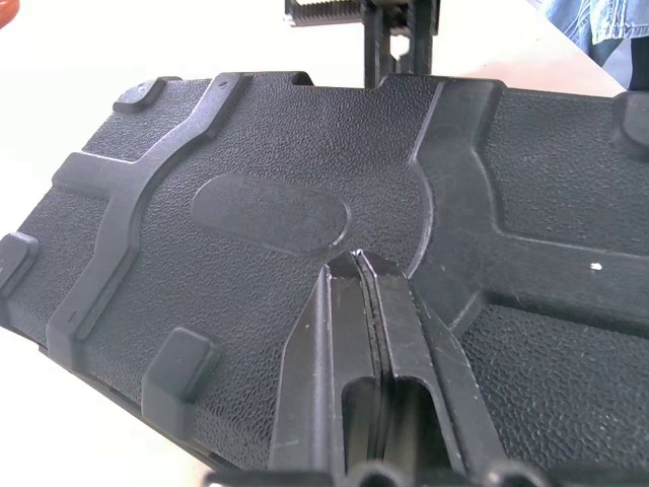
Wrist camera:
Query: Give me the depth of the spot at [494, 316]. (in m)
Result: The depth is 0.093 m.
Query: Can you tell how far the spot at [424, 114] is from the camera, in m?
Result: About 0.126 m.
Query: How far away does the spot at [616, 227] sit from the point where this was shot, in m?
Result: Looks like 0.097 m.
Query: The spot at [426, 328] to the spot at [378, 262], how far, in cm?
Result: Straight line: 2.3 cm.
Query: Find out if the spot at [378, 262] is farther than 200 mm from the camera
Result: no
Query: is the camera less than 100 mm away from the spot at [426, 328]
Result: yes
